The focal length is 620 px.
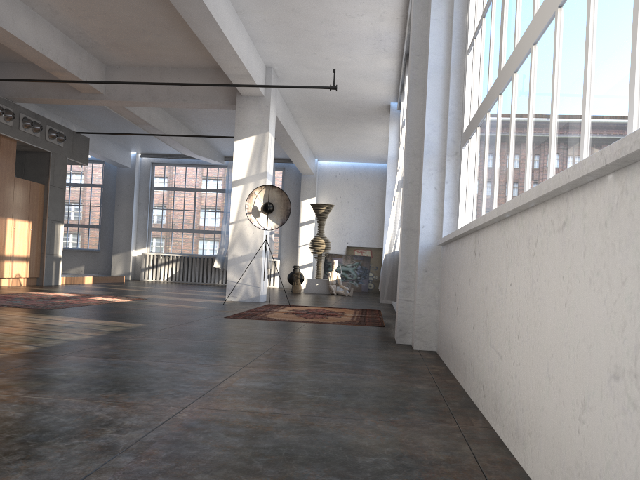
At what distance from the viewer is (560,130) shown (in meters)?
2.13

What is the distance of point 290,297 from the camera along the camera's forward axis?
12657mm

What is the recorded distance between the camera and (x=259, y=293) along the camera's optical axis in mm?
10428

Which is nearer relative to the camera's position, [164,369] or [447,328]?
[164,369]

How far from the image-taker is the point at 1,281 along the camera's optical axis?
1155 cm

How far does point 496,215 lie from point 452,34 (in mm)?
2957

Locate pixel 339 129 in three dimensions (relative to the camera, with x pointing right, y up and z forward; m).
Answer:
(0.46, 2.63, 14.91)

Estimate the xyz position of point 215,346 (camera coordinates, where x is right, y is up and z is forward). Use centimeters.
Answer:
(-75, -77, 449)

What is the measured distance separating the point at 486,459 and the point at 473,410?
2.47 feet

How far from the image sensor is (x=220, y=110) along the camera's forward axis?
1376 cm

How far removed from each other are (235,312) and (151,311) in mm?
1065

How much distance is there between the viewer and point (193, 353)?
4.08 m

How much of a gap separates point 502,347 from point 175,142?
1369 cm

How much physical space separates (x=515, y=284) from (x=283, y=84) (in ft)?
32.7

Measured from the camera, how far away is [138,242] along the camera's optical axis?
783 inches

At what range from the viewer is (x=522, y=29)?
9.35 feet

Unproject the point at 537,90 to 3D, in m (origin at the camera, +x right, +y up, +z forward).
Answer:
(0.87, 0.60, 2.50)

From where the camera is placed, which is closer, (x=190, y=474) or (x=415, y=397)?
(x=190, y=474)

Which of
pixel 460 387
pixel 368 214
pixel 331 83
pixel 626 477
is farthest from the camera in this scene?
pixel 368 214

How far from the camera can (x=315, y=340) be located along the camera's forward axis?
515 cm

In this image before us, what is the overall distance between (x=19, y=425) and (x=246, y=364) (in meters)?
1.69

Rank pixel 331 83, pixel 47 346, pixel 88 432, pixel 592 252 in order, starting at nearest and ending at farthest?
pixel 592 252 → pixel 88 432 → pixel 47 346 → pixel 331 83

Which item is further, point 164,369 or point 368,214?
point 368,214
